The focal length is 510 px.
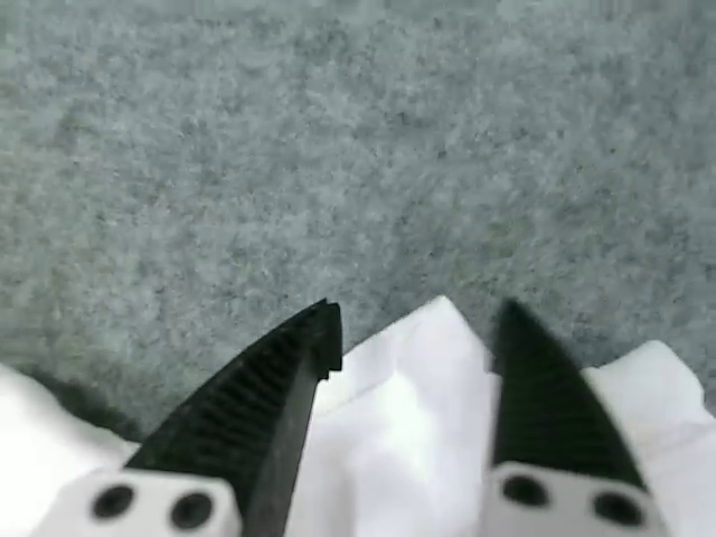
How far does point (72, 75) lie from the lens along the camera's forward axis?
5.38 inches

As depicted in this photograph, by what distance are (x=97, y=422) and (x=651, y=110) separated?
0.187 metres

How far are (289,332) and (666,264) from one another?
119mm

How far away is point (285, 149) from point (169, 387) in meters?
0.077

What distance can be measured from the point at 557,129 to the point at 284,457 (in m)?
0.117

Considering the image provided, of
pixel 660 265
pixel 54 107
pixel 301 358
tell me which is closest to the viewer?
pixel 301 358

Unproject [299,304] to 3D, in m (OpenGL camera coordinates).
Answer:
(-0.016, -0.013, -0.149)

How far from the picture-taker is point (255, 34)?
138 millimetres

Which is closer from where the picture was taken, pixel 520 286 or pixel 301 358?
pixel 301 358

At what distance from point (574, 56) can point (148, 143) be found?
0.403 ft

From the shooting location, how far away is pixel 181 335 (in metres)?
0.148

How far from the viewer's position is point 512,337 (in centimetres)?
11.8

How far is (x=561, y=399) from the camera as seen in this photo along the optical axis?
0.312ft

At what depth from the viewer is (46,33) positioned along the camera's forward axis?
135 millimetres

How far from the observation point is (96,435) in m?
0.147

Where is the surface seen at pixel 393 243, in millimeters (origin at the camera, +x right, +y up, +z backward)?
(12, 5, -149)

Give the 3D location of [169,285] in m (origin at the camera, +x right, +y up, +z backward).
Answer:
(-0.052, -0.007, -0.146)

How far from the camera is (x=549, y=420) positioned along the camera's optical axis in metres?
0.090

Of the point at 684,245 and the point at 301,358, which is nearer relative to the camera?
the point at 301,358

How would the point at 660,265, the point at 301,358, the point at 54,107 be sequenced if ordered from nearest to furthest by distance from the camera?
the point at 301,358
the point at 54,107
the point at 660,265

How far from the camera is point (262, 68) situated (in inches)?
5.50

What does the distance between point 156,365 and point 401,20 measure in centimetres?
12.0

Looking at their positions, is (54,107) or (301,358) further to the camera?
(54,107)
